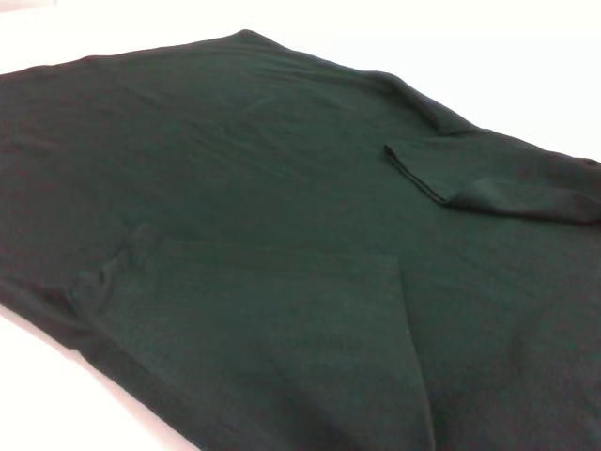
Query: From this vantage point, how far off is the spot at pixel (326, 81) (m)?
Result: 0.68
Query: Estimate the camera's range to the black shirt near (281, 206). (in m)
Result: 0.43
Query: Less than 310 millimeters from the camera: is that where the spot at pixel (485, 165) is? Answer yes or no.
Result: no
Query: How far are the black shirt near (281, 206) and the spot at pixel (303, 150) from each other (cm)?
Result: 10
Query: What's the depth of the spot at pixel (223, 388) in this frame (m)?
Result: 0.28
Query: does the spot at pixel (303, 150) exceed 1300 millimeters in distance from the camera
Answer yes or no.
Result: no
